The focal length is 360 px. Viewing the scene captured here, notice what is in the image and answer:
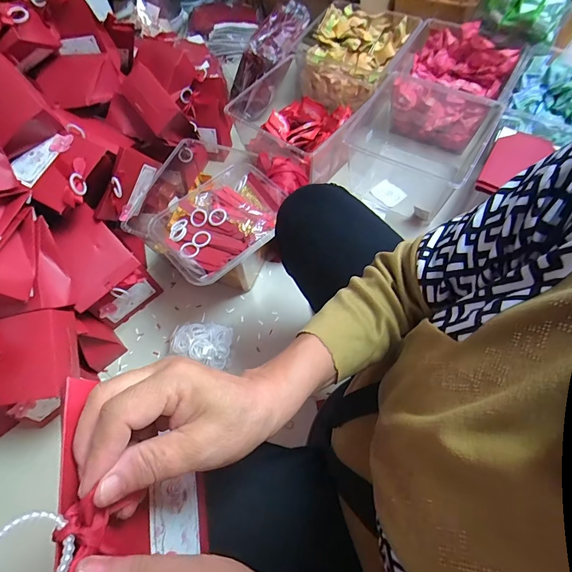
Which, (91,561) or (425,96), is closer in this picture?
(91,561)

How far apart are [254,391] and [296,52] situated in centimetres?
109.9

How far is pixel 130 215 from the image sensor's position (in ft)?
2.674

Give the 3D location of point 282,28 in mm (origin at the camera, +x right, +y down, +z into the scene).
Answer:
(-10, -729, 1018)

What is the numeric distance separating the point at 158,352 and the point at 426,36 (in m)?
1.218

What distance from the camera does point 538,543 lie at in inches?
6.81

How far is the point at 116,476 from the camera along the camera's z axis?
7.30 inches

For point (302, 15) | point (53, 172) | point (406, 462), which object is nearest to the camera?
point (406, 462)

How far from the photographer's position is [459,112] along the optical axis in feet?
3.603

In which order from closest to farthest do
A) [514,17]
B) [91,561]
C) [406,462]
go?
[91,561], [406,462], [514,17]

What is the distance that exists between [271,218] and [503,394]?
0.589 meters

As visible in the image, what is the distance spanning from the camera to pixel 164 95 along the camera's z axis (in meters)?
0.822

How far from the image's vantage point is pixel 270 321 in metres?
0.879

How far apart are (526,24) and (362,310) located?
1.139m

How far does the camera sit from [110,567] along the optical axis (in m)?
0.171

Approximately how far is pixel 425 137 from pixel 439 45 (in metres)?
0.264

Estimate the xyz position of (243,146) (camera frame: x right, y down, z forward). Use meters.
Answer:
(-0.126, -0.415, 1.069)

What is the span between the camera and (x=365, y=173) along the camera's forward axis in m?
1.067

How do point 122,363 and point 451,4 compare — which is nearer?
point 122,363

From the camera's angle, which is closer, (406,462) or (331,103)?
(406,462)

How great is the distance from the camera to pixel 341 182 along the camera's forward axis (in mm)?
1059

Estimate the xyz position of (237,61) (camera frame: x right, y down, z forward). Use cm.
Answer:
(-19.3, -88.7, 142.4)

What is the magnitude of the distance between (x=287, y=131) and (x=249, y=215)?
455mm
